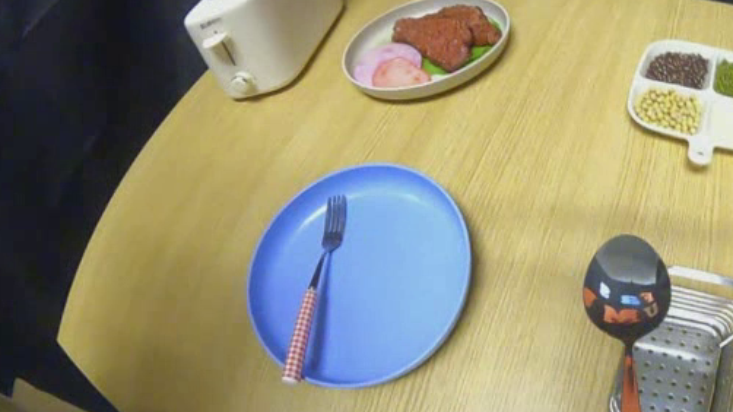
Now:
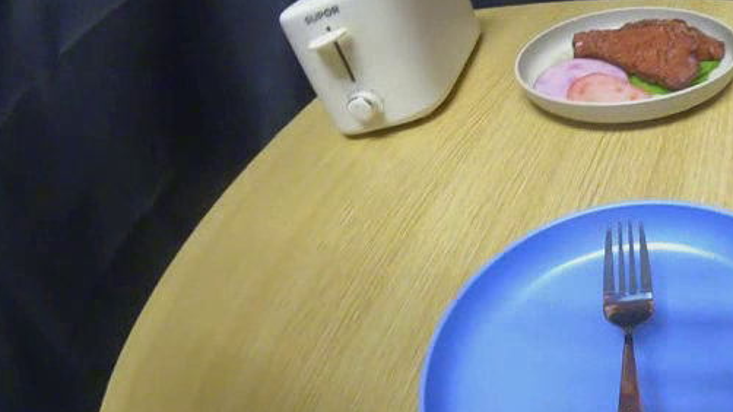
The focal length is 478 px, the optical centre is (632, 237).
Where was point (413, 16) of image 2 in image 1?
[276, 18]
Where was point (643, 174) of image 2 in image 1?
[403, 139]
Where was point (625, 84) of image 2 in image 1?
[415, 66]
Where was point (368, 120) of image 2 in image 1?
[245, 91]
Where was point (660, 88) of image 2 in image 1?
[440, 70]
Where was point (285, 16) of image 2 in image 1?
[188, 21]
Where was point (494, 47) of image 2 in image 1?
[348, 22]
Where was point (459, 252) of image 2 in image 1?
[286, 191]
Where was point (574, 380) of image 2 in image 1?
[326, 272]
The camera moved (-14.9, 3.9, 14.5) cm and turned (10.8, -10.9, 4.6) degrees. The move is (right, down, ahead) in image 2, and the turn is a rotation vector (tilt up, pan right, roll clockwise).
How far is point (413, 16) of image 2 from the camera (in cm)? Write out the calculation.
Same point in image 1: (276, 18)
Lens distortion: too large to triangulate
Depth ~ 32.3 cm
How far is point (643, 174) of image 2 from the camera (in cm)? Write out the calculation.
Same point in image 1: (403, 139)
Lens distortion: too large to triangulate
Depth ~ 31.4 cm
